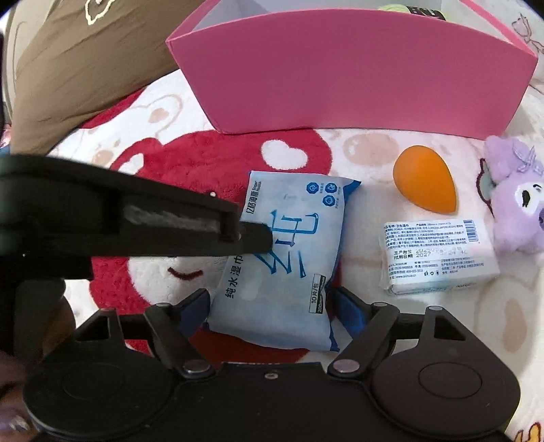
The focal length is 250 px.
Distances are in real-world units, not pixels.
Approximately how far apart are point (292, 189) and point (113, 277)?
16.3cm

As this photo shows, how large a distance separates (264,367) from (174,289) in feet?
0.419

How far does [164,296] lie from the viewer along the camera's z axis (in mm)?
167

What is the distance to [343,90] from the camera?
163 mm

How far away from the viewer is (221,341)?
0.145 meters

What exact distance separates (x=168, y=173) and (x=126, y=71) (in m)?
0.241

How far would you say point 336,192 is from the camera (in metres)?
0.158

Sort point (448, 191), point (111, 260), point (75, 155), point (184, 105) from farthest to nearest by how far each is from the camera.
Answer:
point (75, 155) → point (184, 105) → point (111, 260) → point (448, 191)

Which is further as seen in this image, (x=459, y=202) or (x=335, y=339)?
(x=459, y=202)

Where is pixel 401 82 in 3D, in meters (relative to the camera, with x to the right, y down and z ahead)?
(0.096, -0.111, 0.142)

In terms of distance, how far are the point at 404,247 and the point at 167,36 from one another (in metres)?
0.391

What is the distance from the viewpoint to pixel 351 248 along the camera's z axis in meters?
0.159

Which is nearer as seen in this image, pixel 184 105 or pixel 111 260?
pixel 111 260

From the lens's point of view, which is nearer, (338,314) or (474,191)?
(338,314)

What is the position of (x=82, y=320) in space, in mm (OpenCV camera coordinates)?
(-169, 77, 173)

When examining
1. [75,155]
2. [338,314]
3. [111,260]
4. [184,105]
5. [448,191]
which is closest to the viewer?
[338,314]

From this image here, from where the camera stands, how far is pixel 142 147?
0.251 metres

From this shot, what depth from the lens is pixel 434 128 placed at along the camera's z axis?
0.175m

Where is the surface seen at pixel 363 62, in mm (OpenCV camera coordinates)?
(64, -117, 134)

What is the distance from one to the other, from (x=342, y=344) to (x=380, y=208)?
3.84 inches

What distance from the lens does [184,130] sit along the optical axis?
0.243 meters

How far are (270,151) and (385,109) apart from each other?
0.342 ft

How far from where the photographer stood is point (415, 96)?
0.150m
